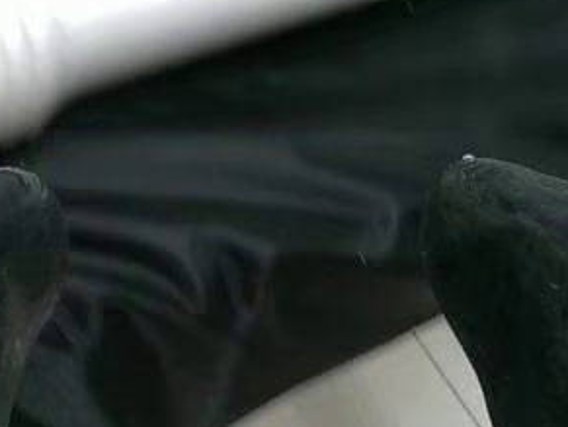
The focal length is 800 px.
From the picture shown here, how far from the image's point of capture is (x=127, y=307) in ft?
0.563

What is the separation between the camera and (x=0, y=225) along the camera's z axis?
0.261 ft

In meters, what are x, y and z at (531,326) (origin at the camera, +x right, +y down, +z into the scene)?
(0.023, 0.010, 0.078)

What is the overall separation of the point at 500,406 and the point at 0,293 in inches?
1.99

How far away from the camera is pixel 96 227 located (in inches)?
6.98

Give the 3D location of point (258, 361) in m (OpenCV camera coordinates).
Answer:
(-0.006, 0.034, 0.189)

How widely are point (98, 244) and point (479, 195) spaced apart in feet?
0.348

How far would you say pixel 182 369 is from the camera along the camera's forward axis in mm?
176

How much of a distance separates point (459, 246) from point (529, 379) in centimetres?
1.9

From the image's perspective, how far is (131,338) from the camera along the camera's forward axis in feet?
0.555

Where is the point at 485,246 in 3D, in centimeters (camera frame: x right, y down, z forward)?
(2.1, 0.3, 8.8)

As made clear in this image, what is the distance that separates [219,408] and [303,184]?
6.2cm

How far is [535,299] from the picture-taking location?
77 millimetres

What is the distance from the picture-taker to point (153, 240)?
0.183m

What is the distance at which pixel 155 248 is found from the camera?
0.182 metres

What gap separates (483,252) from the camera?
8.8 cm
